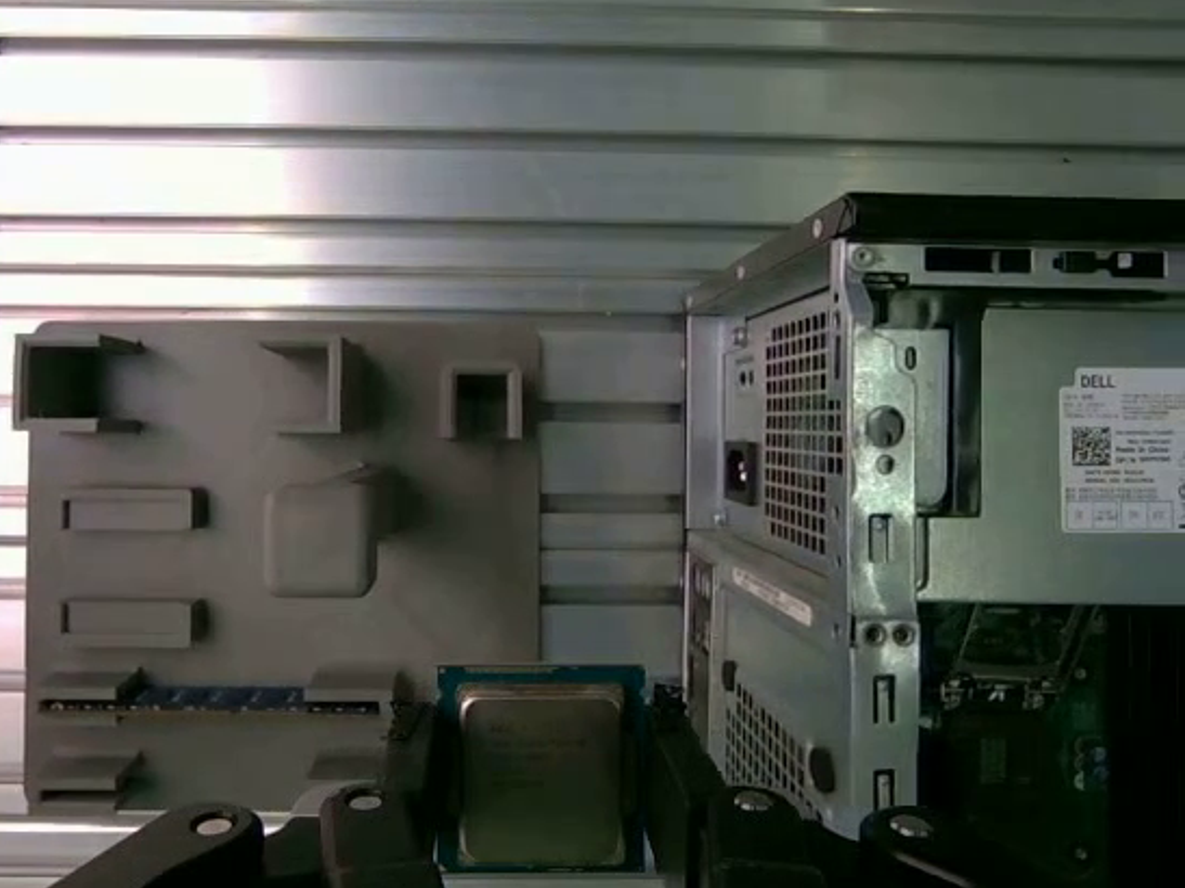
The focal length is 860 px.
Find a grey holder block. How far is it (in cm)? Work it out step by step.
Pixel: (479, 390)
Edges: (440, 401), (523, 401)
Size in pixels = 523 - 440 = 83 px
Actual size ≈ 3.2 cm
Distance from the camera = focal length · actual size / size in pixels = 860 · 3.2 / 83 = 33.2 cm
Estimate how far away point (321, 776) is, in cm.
34.8
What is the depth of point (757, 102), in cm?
38.0
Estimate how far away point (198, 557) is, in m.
0.364
